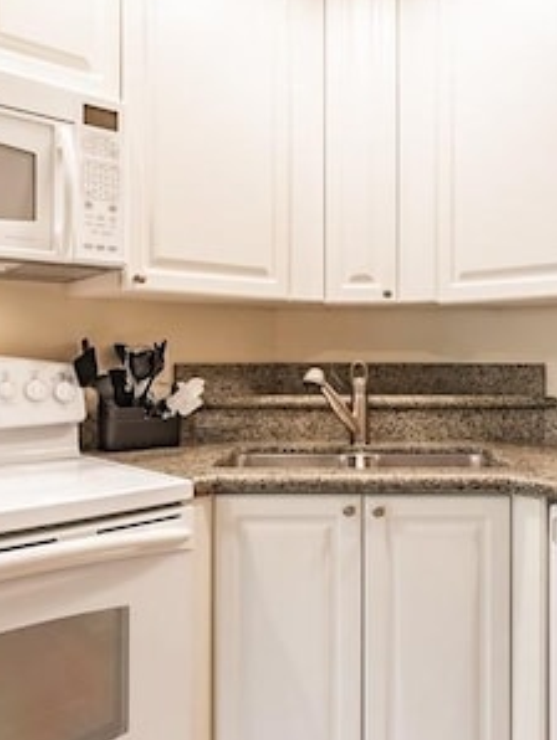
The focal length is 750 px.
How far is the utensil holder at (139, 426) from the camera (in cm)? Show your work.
Endpoints: (95, 422), (180, 439)
True size: about 23.7 cm
Size in pixels = sqrt((180 - 95)^2 + (439 - 422)^2) = 87 px
Distance from the camera = focal length * true size / size in pixels = 750 * 23.7 / 87 = 204.3 cm
